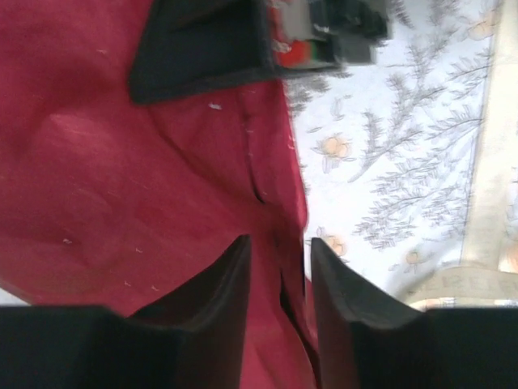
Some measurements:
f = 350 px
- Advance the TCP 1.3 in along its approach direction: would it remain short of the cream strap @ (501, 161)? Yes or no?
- Yes
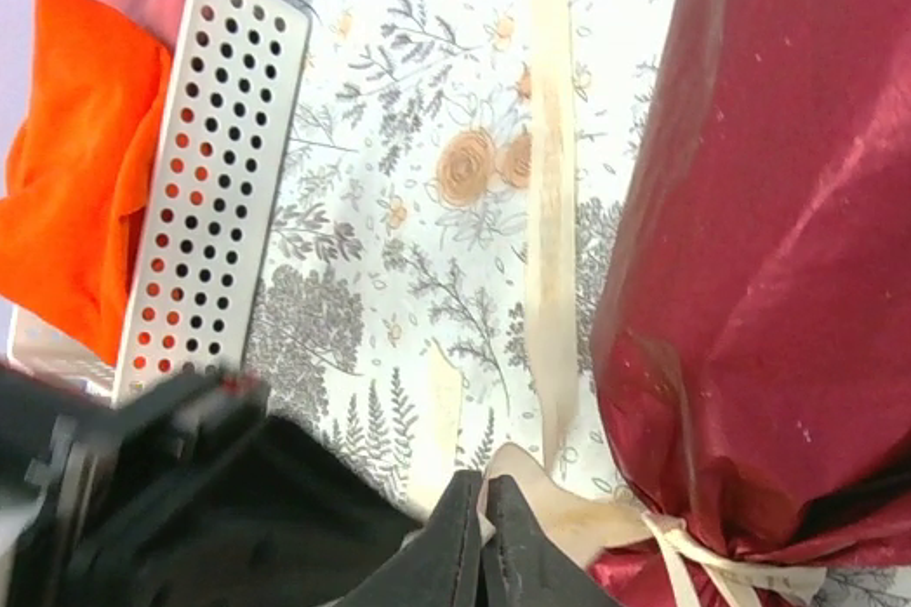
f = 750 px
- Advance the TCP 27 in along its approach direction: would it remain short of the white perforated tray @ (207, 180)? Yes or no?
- No
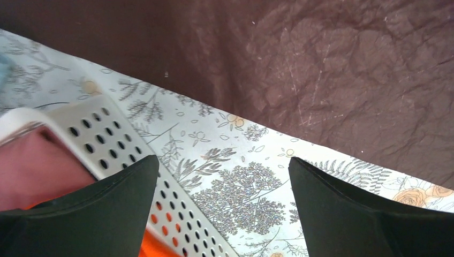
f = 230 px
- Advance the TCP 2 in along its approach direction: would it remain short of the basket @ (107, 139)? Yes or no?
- No
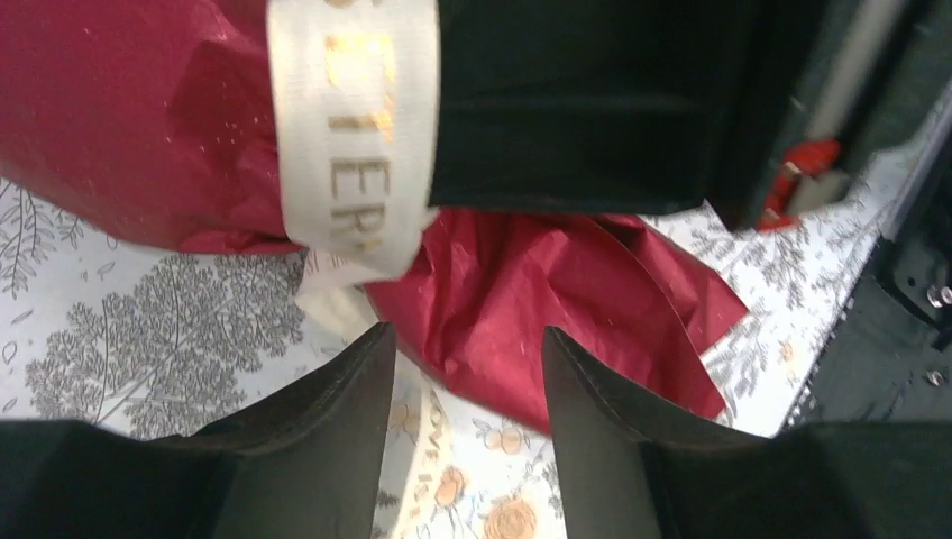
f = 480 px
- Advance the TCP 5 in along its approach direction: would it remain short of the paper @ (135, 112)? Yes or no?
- No
